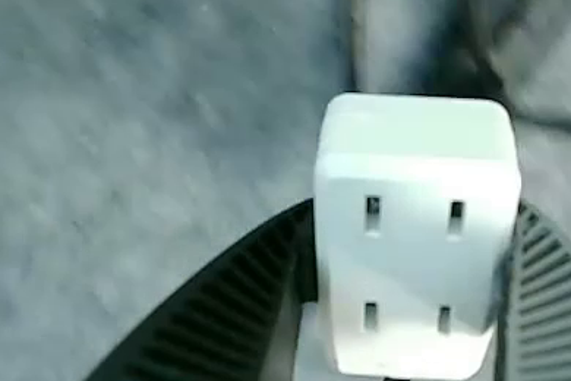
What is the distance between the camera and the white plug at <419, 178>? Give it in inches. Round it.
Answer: 4
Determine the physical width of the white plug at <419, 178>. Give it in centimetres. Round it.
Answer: 3
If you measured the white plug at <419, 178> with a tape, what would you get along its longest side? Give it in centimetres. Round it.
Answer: 6
